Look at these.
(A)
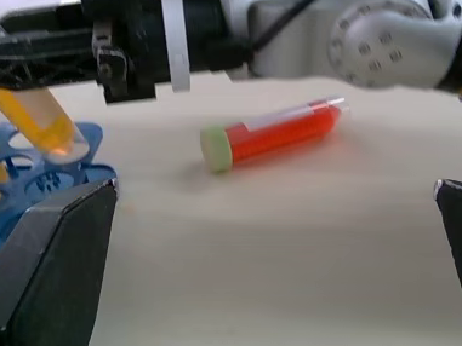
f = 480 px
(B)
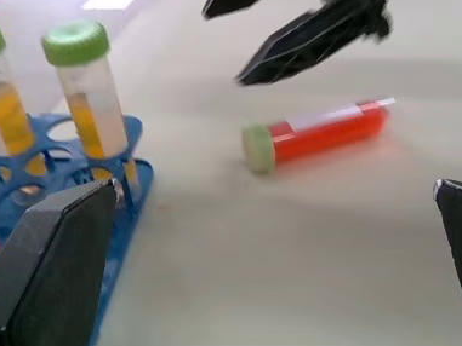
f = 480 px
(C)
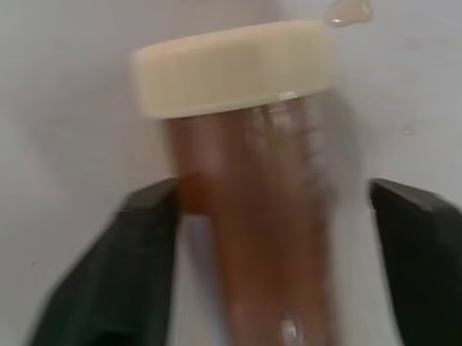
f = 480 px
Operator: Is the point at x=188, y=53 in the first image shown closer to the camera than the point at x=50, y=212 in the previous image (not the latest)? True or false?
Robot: false
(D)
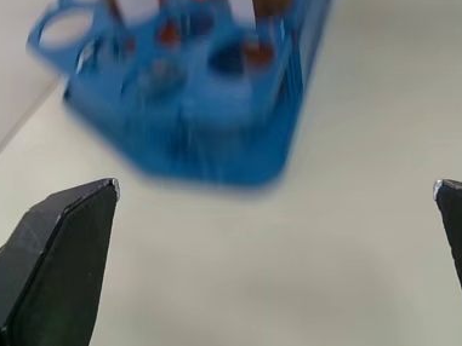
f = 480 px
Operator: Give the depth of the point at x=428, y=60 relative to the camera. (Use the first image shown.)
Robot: 0.238 m
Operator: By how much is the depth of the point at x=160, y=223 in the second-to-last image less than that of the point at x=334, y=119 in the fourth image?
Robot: 0.134 m
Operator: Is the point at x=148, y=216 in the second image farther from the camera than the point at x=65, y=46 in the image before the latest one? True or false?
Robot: true
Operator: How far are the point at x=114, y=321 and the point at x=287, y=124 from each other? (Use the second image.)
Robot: 0.169 m
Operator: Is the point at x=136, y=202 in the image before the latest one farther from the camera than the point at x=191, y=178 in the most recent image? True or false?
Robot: false
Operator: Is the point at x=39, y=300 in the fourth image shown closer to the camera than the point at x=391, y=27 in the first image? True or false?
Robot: true
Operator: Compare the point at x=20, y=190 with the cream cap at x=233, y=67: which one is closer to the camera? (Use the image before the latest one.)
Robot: the cream cap at x=233, y=67
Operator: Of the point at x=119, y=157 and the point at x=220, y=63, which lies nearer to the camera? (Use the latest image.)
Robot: the point at x=220, y=63
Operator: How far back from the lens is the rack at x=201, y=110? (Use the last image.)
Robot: 0.185 m
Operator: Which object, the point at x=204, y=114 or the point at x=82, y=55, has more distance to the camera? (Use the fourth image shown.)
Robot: the point at x=82, y=55
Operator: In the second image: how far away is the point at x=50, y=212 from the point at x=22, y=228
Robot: 0.005 m
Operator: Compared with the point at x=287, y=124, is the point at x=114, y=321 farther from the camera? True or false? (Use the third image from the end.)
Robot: false
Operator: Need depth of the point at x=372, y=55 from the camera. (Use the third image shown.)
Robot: 0.104 m
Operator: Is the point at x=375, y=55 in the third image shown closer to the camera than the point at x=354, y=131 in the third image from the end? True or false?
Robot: true
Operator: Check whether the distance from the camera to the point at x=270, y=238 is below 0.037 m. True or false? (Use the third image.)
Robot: false
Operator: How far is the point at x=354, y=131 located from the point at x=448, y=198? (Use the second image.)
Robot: 0.253 m
